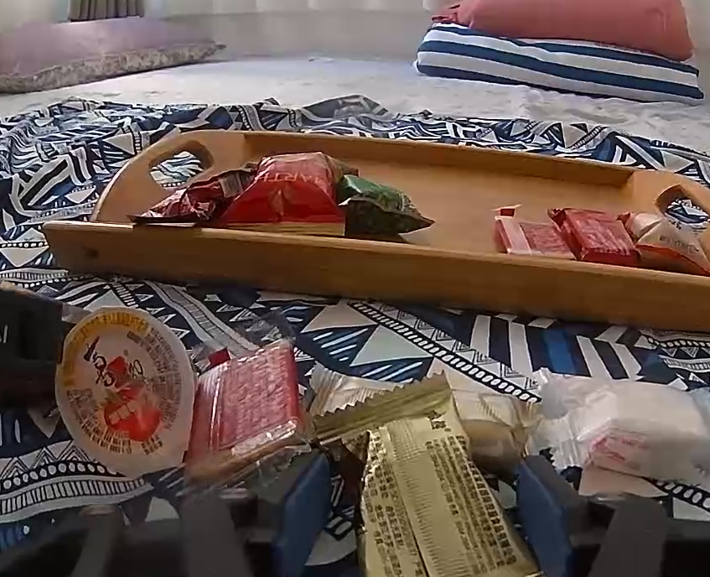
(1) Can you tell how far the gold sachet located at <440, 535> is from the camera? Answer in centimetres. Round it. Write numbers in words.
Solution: fourteen centimetres
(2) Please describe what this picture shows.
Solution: The picture shows a gripper near several wrapped snacks on a patterned blue and white cloth, with a wooden tray holding more packets and some pillows behind it.
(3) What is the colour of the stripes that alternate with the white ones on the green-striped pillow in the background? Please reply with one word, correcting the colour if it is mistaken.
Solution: Blue
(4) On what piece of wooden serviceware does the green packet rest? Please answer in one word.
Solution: Tray
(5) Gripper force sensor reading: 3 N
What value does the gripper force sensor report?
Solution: The gripper force sensor reports 3 N.
